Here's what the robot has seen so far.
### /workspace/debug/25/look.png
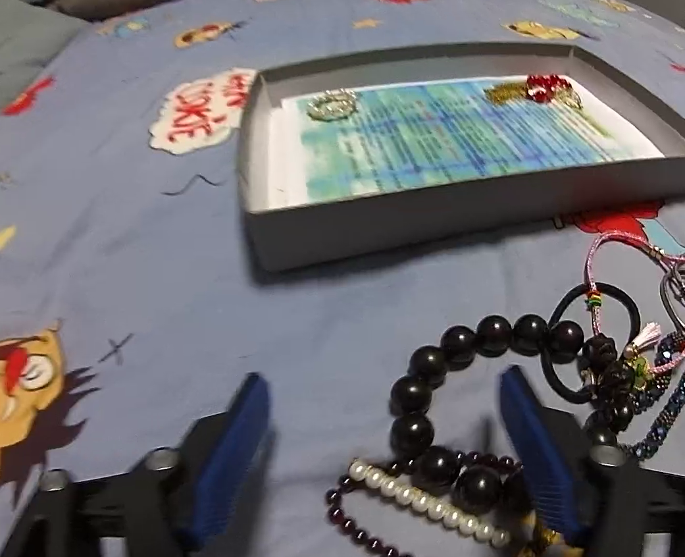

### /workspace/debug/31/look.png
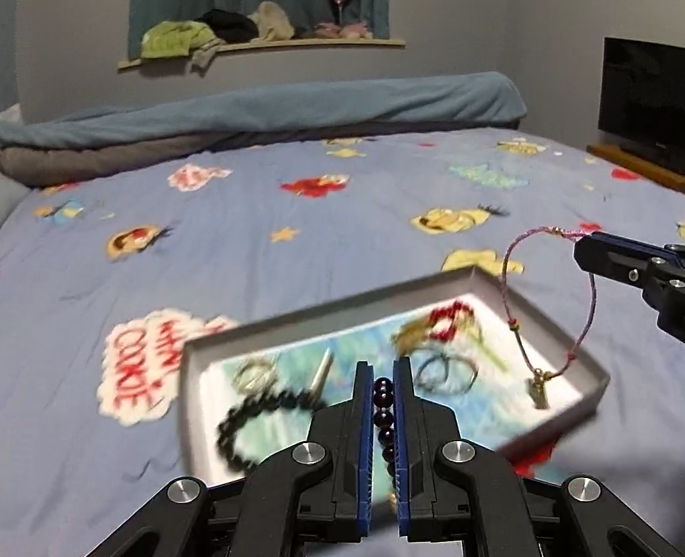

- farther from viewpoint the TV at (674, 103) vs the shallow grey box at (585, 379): TV
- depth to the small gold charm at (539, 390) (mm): 289
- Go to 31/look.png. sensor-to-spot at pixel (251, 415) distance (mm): 296
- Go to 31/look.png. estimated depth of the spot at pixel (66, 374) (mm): 326
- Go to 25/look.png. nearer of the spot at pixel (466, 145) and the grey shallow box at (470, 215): grey shallow box at (470, 215)
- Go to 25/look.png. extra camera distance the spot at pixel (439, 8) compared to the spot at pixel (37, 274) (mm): 317
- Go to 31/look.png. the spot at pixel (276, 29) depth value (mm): 1989
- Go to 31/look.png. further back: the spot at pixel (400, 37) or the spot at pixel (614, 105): spot at pixel (400, 37)
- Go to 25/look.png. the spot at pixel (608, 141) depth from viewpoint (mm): 239
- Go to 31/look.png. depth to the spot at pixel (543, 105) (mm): 1913
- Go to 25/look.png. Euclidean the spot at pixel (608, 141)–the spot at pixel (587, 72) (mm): 103
